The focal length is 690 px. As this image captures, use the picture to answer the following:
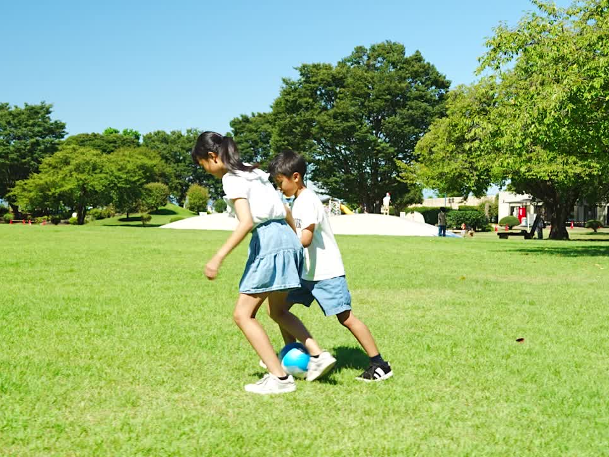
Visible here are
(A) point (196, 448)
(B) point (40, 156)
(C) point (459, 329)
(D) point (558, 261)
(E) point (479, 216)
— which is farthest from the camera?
(B) point (40, 156)

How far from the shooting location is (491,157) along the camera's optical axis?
106 feet

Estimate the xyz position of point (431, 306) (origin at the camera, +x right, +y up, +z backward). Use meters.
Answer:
(1.58, -0.98, -8.76)

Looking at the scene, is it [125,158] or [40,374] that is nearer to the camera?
[40,374]

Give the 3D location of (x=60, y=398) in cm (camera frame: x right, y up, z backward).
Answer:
(-155, -108, -434)

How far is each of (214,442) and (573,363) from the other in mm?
3294

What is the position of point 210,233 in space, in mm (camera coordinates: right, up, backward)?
(-4917, -281, -35937)

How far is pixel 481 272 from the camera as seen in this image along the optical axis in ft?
45.4

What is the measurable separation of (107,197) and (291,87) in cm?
1847

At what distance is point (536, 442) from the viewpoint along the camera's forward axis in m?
3.71

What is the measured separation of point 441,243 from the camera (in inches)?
1069

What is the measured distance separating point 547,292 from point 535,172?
2176 cm

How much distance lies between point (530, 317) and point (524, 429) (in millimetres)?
4315

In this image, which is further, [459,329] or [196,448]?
[459,329]

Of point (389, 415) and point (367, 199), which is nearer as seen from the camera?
point (389, 415)

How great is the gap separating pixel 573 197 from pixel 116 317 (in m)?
36.4

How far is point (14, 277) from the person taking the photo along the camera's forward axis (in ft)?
37.2

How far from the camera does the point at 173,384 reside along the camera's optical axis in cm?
476

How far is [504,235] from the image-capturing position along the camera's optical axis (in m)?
36.0

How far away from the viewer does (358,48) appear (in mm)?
60684

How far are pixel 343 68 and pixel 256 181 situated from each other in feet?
187

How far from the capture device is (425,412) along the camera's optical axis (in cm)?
421

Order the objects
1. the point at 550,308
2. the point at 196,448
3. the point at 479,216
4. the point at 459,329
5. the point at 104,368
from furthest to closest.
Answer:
the point at 479,216, the point at 550,308, the point at 459,329, the point at 104,368, the point at 196,448
